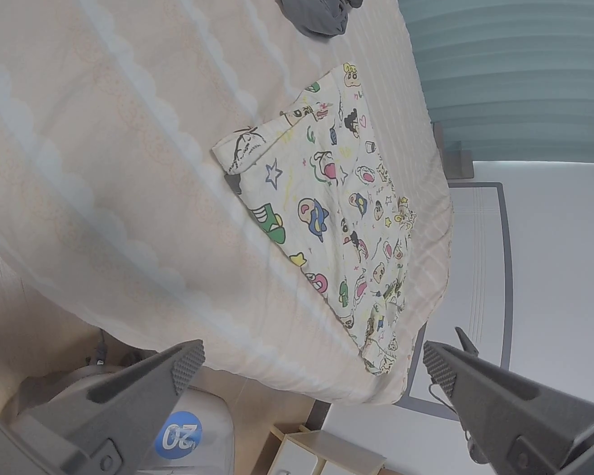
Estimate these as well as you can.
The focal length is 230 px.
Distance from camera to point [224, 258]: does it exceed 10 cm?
yes
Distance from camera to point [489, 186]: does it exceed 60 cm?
yes
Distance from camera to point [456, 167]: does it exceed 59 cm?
yes
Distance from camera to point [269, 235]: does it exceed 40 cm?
no
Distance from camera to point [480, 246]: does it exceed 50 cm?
yes
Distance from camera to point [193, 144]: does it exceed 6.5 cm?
yes
